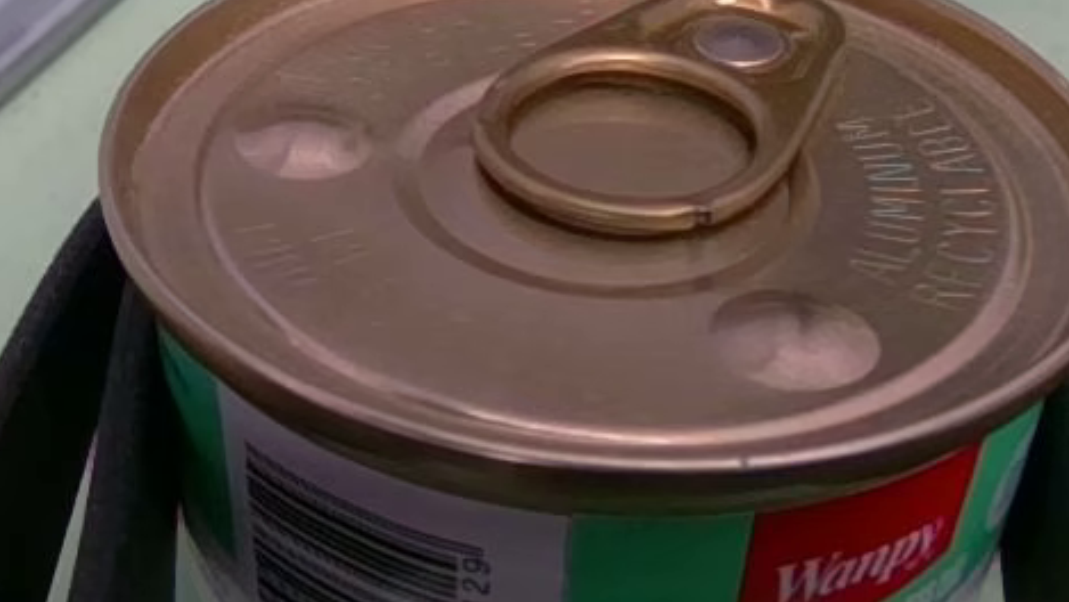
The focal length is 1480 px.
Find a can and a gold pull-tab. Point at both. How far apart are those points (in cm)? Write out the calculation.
Can: at (623, 217), depth ~ 9.7 cm
Gold pull-tab: at (725, 39), depth ~ 11.2 cm
Difference in the image plane ~ 1.7 cm
Depth difference = 11.2 - 9.7 = 1.5 cm
Total distance = sqrt(difference in the image plane**2 + depth difference**2) = sqrt(1.7**2 + 1.5**2) = 2.3 cm
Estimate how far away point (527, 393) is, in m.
0.086
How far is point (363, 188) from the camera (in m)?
0.103
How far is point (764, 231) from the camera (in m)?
0.099
